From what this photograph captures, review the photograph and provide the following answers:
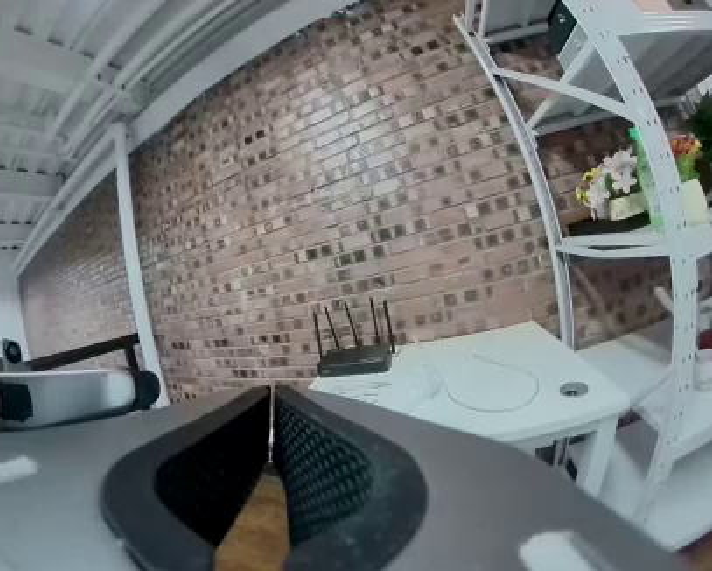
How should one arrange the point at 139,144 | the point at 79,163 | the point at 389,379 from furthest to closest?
the point at 79,163
the point at 139,144
the point at 389,379

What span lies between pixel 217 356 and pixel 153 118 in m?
1.684

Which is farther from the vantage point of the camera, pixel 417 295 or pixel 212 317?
pixel 212 317

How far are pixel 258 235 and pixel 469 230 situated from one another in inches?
36.21

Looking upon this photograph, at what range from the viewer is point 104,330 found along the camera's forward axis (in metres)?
1.710

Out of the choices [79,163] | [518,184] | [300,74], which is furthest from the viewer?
[79,163]

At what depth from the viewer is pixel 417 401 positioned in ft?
2.175

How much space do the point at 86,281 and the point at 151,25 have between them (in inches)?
92.39

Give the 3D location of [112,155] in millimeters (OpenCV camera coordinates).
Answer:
(-1904, -1059, 1386)

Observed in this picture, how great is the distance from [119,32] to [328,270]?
1648 millimetres

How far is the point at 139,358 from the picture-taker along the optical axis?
1.393 metres

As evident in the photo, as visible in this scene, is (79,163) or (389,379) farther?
(79,163)

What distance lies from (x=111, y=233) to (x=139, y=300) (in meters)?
0.853

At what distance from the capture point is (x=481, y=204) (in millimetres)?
972

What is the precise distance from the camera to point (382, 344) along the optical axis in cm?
103.6

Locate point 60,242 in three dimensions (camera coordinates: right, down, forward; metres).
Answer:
(-3.424, -0.442, 1.850)

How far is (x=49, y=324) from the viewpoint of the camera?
222.1 cm

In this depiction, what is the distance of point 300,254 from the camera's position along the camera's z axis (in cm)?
116.3

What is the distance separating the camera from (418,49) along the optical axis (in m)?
0.906

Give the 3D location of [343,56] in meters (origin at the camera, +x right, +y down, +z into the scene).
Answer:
(0.008, -1.023, 0.971)

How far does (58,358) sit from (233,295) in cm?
109.6

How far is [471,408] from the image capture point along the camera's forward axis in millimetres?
581

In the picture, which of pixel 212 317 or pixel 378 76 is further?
pixel 212 317
